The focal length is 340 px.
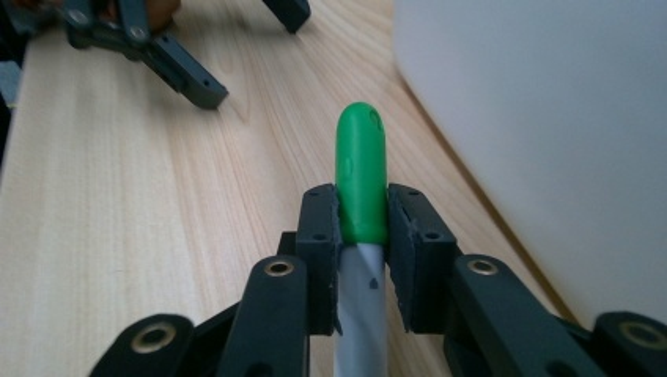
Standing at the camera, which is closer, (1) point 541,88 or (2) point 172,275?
(1) point 541,88

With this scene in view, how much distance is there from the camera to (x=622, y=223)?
0.281ft

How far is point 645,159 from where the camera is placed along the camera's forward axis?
0.245 ft

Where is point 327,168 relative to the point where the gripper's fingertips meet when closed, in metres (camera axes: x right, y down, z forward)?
(-0.011, -0.016, 0.053)

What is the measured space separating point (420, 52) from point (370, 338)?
12.9 cm

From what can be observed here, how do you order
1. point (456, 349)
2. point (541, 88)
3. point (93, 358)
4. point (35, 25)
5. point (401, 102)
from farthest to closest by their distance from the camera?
point (35, 25)
point (401, 102)
point (93, 358)
point (541, 88)
point (456, 349)

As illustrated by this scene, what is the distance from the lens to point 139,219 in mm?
154

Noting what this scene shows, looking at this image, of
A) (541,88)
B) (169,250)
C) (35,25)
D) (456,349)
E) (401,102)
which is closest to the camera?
(456,349)

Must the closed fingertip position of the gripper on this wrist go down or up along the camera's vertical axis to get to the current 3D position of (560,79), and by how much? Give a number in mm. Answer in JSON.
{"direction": "up", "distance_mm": 35}

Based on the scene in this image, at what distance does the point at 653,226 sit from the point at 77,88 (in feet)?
0.91

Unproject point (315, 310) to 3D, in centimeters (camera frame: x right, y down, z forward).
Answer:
(-0.4, 2.7, 7.5)

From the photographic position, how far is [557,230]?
0.353ft

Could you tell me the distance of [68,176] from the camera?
0.558 ft

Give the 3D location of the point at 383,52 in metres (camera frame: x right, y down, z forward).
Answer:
(0.032, -0.087, 0.219)

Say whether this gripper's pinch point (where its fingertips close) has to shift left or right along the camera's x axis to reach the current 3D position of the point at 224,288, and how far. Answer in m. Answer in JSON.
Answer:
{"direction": "left", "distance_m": 0.051}

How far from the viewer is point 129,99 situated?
0.20 meters

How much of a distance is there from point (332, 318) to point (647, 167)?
0.253ft

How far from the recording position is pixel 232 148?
177mm

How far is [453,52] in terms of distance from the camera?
133 mm

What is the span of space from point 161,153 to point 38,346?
0.09 metres

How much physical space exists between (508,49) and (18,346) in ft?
0.65

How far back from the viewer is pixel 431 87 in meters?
0.16

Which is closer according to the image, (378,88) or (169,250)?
(169,250)

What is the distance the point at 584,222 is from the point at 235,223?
127mm

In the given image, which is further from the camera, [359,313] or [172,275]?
[172,275]

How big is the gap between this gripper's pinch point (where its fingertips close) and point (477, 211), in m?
0.06

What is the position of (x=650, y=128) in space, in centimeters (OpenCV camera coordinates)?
(6.7, -1.3, 7.2)
